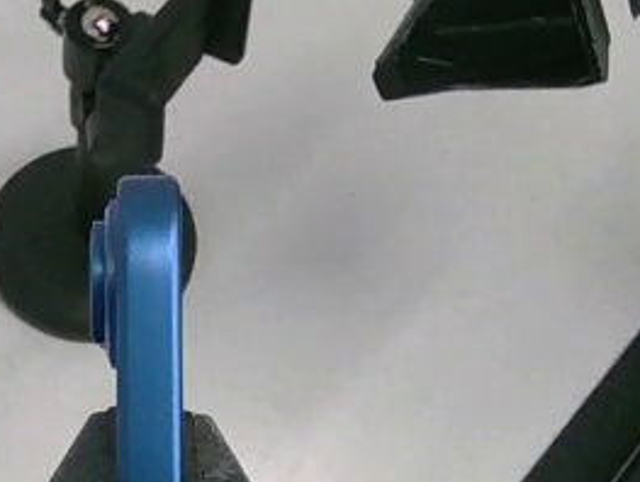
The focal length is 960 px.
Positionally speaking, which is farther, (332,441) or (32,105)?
(32,105)

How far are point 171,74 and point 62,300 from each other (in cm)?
16.9

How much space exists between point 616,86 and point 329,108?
0.601 ft

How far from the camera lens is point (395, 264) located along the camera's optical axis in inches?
21.10

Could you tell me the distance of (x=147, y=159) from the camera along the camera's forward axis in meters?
0.356

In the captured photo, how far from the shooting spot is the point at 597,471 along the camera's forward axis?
1.669 ft

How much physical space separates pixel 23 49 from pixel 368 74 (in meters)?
0.205

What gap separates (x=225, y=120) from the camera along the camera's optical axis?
1.823 feet

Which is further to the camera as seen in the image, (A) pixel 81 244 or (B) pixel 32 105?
(B) pixel 32 105

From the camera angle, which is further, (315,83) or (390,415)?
(315,83)

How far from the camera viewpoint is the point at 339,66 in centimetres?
59.1

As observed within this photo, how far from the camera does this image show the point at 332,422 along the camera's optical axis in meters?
0.485

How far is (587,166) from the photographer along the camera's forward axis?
1.951ft

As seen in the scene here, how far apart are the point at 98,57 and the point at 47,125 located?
0.638 feet

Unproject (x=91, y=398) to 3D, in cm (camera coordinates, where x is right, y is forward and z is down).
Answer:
(-11.4, 46.2, 7.8)

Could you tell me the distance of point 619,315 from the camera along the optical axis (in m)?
0.552

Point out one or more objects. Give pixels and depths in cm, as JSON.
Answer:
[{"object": "phone", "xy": [142, 337], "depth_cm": 10.9}]

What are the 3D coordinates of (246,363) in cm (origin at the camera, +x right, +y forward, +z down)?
(-3.8, 48.9, 6.3)
